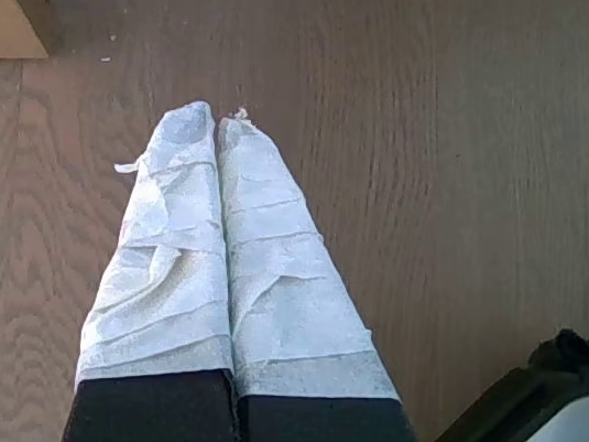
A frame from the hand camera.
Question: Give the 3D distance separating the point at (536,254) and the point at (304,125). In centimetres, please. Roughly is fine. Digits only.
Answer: 24

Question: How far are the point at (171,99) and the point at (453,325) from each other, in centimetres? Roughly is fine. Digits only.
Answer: 33

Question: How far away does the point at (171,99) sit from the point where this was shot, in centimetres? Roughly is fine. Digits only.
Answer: 66

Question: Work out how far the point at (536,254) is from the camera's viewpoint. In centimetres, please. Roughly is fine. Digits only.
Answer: 71

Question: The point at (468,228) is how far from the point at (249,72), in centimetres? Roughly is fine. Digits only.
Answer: 25

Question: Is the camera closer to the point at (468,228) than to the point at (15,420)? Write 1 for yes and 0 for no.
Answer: 0

